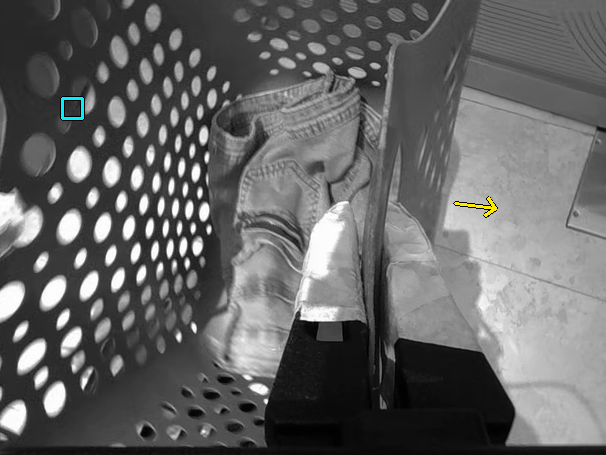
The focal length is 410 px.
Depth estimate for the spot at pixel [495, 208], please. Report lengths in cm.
63.0 centimeters
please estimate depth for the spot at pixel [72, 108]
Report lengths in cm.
21.5 centimeters
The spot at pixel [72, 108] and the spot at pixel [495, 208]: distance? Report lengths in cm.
60.0 centimeters
